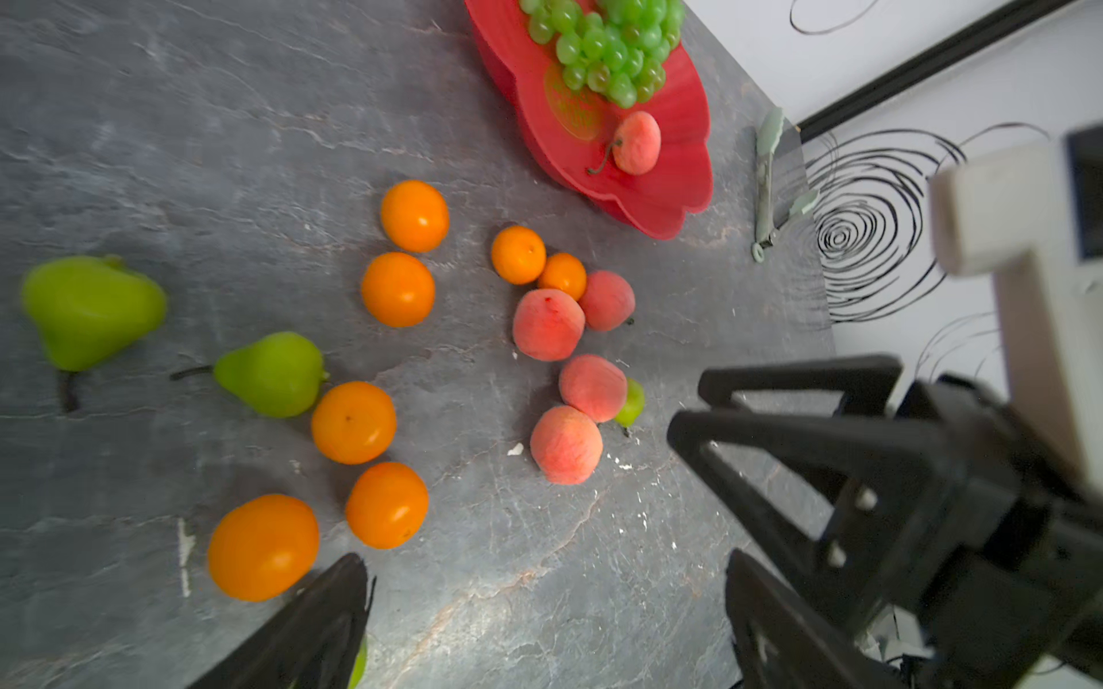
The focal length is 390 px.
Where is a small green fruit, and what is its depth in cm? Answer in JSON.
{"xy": [273, 374], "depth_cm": 14.0}
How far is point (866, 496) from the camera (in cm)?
11.3
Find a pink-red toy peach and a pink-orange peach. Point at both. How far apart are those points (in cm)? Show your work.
Pink-red toy peach: at (565, 443), depth ≈ 21.2 cm
Pink-orange peach: at (549, 319), depth ≈ 22.0 cm
Gap across the image ≈ 6.5 cm
Depth gap = 22.0 - 21.2 = 0.8 cm
Straight-line distance = √(gap across the image² + depth gap²) = √(6.5² + 0.8²) = 6.5 cm
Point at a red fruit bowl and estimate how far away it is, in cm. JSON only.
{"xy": [569, 123], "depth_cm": 30.5}
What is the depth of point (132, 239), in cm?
14.4
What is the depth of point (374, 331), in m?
0.192
